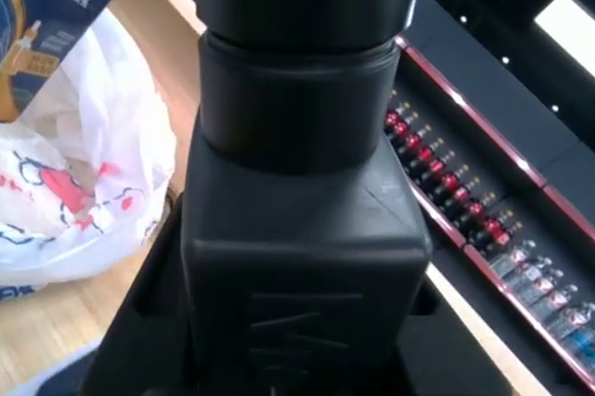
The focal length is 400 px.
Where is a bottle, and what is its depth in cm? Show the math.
Pixel: (515, 256)
Edge pixels: (495, 271), (532, 241)
Size in the image = sqrt((532 - 495)**2 + (271 - 241)**2) = 48 px
Actual size ~ 19.0 cm
Depth = focal length * actual size / size in the image = 400 * 19.0 / 48 = 158.3 cm
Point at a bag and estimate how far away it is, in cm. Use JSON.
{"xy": [3, 244], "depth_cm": 16.7}
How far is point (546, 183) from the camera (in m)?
1.486
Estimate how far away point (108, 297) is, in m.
0.260
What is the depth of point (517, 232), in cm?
156.4
